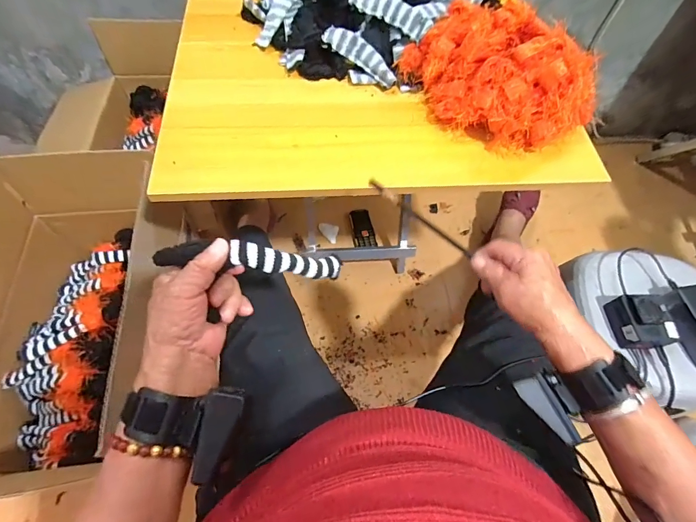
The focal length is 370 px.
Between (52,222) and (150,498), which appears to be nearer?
(150,498)

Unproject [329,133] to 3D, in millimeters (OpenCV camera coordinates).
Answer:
(-25, -172, 506)

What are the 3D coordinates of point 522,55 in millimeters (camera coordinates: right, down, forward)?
(216, -256, 465)

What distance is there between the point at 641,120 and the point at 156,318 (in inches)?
56.22

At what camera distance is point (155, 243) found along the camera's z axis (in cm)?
60.3

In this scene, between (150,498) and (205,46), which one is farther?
(205,46)

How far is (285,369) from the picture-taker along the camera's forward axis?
0.50 m

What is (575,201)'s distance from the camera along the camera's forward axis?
1.04 metres

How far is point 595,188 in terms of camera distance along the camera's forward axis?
3.454ft

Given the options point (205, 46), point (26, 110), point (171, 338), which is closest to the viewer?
point (171, 338)

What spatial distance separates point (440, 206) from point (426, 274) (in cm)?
22.6

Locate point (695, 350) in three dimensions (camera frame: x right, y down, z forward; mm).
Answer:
(534, 137, 575)

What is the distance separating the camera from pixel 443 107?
0.50 m

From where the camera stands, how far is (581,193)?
105.3 cm

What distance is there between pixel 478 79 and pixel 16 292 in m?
0.82

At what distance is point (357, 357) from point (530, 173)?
53.4 centimetres

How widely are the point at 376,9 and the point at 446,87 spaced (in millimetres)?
151

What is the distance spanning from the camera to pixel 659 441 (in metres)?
0.29

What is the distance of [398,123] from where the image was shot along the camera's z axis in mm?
530

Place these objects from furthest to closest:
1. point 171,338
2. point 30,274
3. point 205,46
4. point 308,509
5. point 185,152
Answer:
point 30,274 > point 205,46 > point 185,152 > point 171,338 > point 308,509

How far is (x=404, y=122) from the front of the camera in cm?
53.1

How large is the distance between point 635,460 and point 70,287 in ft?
3.02

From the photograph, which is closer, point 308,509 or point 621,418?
point 308,509
